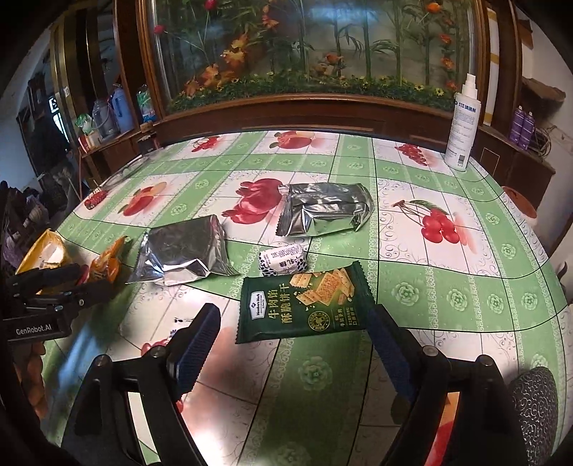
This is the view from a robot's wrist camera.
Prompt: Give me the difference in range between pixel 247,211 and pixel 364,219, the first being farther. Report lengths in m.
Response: 0.039 m

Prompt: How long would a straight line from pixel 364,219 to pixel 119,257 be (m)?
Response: 0.264 m

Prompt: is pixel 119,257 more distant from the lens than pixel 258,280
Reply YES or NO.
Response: YES

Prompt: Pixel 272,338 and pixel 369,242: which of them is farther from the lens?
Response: pixel 369,242

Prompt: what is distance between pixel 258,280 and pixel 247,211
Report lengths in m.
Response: 0.100 m

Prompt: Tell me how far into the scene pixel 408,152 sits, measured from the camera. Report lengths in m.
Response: 0.317 m

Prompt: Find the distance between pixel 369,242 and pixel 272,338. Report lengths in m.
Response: 0.115 m

